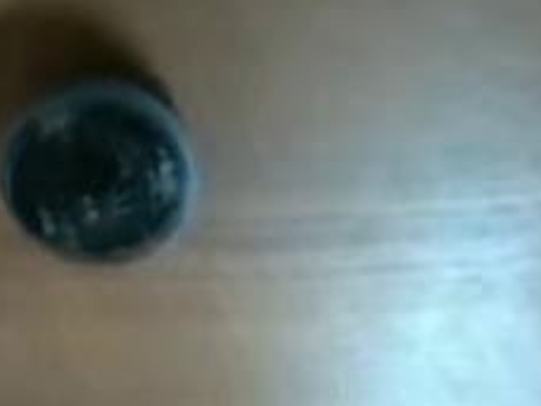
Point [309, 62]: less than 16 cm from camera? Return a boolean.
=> false
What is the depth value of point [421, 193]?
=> 25 cm
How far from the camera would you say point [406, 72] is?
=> 23 cm
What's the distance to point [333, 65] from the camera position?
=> 22 cm
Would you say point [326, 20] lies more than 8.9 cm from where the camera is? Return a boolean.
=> true
